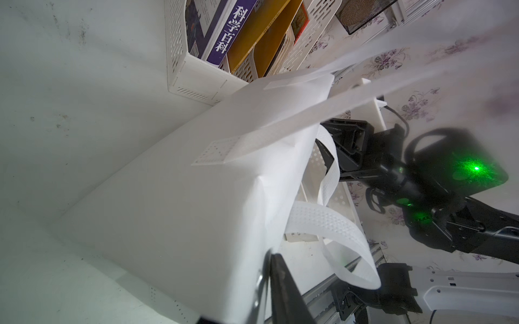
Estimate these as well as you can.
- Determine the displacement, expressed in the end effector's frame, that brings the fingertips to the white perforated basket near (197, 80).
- 10.7 centimeters to the left / 5.9 centimeters up / 29.7 centimeters forward
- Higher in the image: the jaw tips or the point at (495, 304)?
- The jaw tips
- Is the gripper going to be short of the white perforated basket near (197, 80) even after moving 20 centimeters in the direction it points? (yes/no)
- Yes
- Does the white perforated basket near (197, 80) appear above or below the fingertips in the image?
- Above
